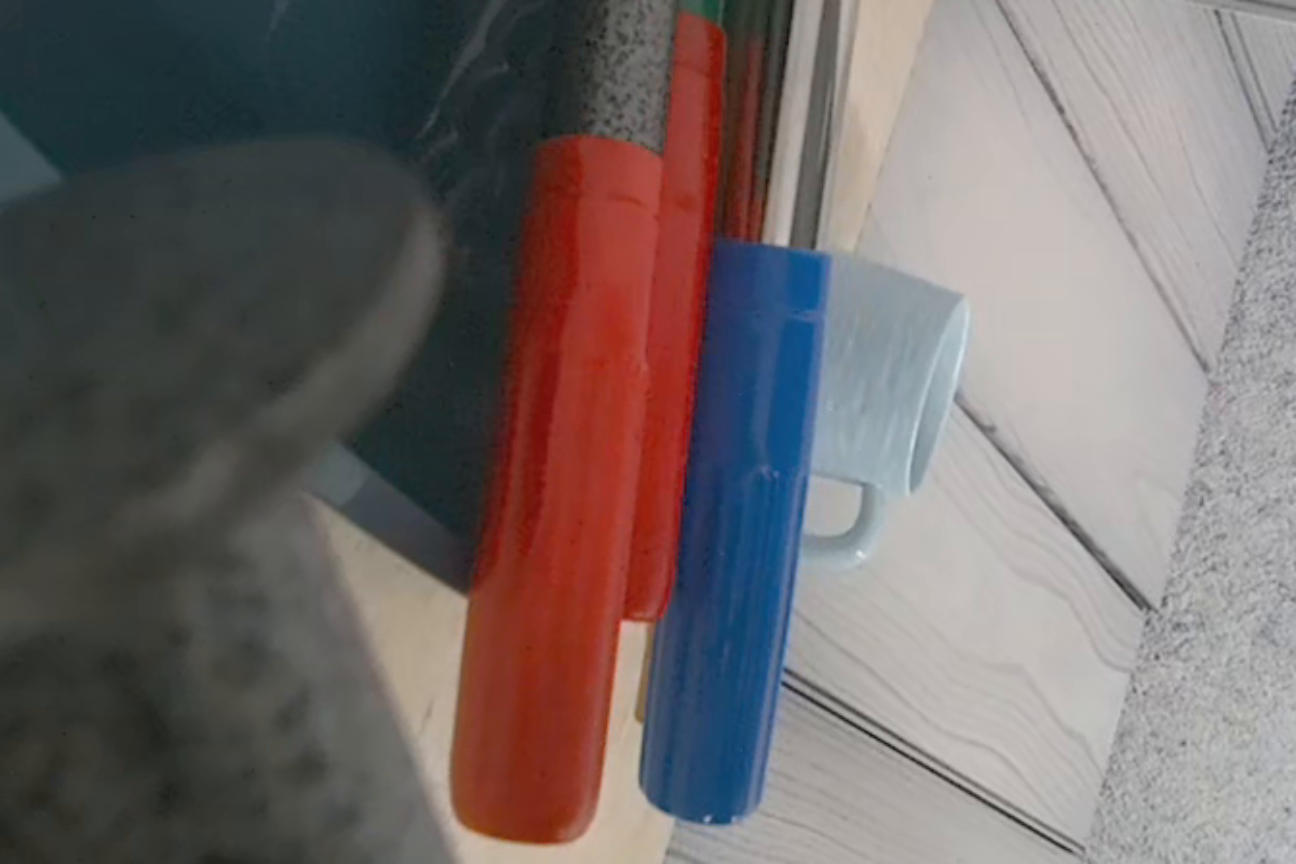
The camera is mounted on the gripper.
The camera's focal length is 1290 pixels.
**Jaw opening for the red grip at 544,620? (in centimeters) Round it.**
2

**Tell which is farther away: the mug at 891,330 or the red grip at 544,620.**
mug

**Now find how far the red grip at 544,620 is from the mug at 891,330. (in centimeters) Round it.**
36

